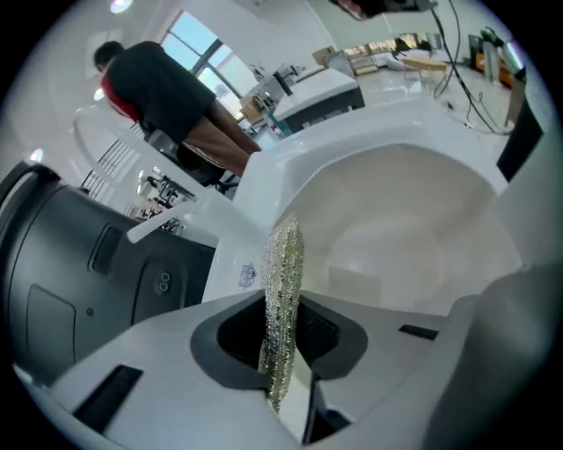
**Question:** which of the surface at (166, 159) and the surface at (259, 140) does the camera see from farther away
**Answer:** The surface at (259, 140)

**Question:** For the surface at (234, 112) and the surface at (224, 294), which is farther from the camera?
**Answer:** The surface at (234, 112)

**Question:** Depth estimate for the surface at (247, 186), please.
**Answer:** Roughly 29.7 centimetres

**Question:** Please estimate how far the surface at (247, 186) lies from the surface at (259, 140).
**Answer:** Roughly 235.5 centimetres

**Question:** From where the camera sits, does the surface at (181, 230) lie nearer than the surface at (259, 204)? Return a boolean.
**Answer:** False

